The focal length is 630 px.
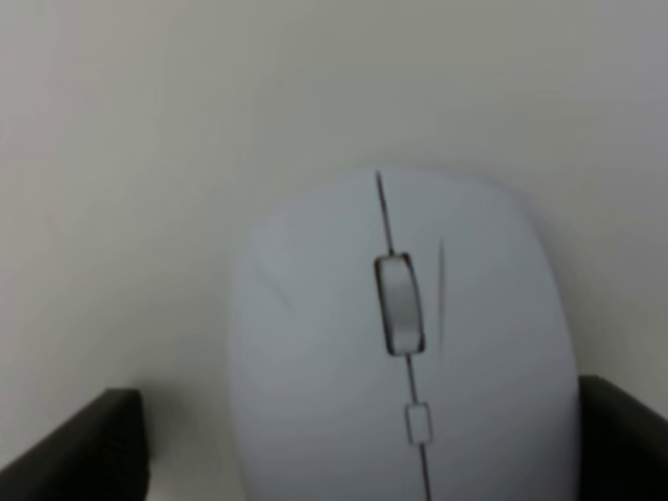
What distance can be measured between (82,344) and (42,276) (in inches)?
0.59

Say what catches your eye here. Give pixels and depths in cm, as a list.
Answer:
- white mouse (402, 346): 9.8 cm

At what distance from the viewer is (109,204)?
0.115 m

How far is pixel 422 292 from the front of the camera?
0.327 ft

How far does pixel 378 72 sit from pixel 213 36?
30mm

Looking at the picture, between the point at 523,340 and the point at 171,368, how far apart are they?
66mm

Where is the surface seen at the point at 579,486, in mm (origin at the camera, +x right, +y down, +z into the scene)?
(40, 38, 104)

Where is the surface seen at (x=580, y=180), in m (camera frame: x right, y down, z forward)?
(0.048, -0.014, 0.126)

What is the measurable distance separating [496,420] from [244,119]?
0.067 metres

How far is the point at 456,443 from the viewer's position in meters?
0.097

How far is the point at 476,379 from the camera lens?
0.099m

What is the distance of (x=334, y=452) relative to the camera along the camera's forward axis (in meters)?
0.095

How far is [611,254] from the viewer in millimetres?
131

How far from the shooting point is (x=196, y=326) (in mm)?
123

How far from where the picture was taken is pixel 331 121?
0.117m
